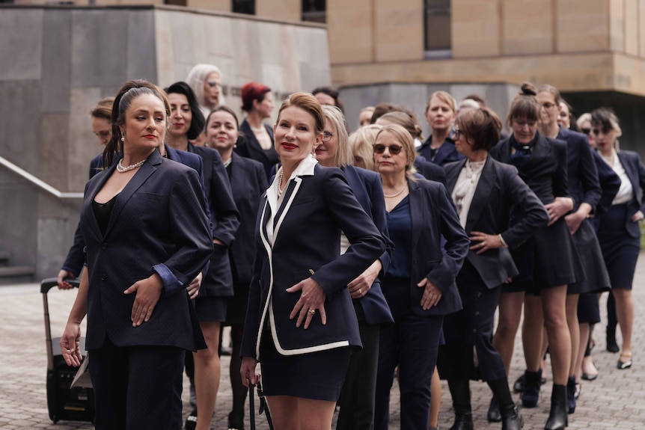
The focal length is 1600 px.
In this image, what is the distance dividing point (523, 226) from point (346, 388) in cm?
318

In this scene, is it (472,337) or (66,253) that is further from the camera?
(66,253)

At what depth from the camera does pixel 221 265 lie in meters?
9.87

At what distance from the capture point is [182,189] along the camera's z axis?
6816 millimetres

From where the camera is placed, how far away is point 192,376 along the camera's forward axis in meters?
11.8

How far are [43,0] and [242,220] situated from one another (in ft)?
119

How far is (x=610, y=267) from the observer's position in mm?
15450

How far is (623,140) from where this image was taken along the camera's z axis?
5351cm

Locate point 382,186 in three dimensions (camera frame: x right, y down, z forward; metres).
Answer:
(0.34, -0.16, 9.09)

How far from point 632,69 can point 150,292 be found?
42.5m

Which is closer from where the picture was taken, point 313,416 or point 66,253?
point 313,416

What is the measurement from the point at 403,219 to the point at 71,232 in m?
15.4

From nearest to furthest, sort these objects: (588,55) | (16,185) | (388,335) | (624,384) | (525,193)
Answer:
(388,335) → (525,193) → (624,384) → (16,185) → (588,55)

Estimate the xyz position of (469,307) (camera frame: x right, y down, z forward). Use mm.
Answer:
(960, 606, 10441)

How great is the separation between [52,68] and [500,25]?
24736 millimetres

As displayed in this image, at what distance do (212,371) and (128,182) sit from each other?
2993 mm

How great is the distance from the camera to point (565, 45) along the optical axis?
46.2 meters

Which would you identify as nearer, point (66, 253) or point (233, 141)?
point (233, 141)

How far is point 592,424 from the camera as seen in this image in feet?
36.2

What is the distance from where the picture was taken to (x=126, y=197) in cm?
670

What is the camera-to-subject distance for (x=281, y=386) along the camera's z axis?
6.73 meters

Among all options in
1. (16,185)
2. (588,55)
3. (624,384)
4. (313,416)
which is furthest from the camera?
(588,55)

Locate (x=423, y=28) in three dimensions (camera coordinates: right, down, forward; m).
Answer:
(3.01, -5.60, 47.86)
